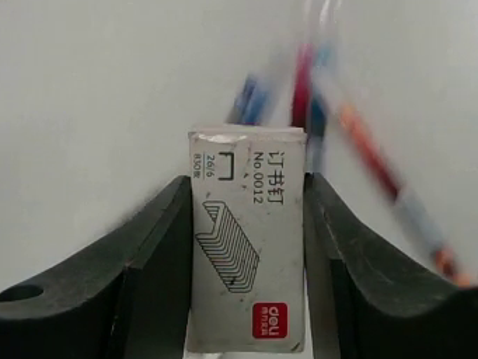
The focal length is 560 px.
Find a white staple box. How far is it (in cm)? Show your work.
Position in the image: (247, 258)
Endpoints: (246, 351), (247, 126)
Span in the image = sqrt((247 - 246)^2 + (351 - 126)^2) = 225 px
Physical span: about 5.1 cm
Distance from the camera = focal length * physical span / span in the image = 560 * 5.1 / 225 = 12.7 cm
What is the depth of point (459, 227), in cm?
28.0
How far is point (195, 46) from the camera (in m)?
0.37
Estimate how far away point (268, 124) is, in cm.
33.7
